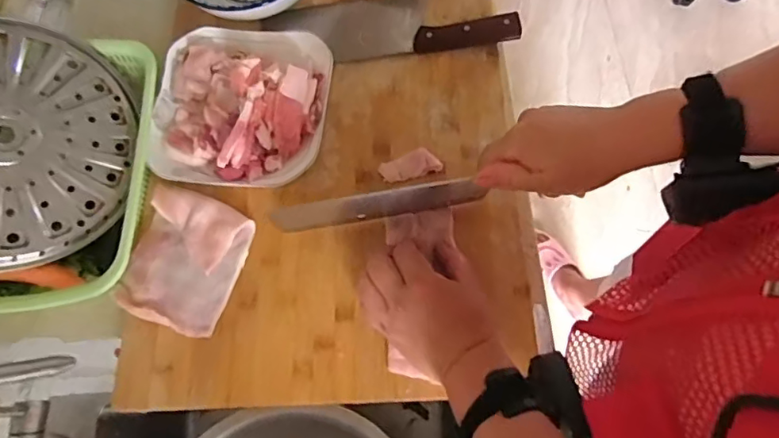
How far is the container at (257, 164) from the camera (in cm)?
56.0
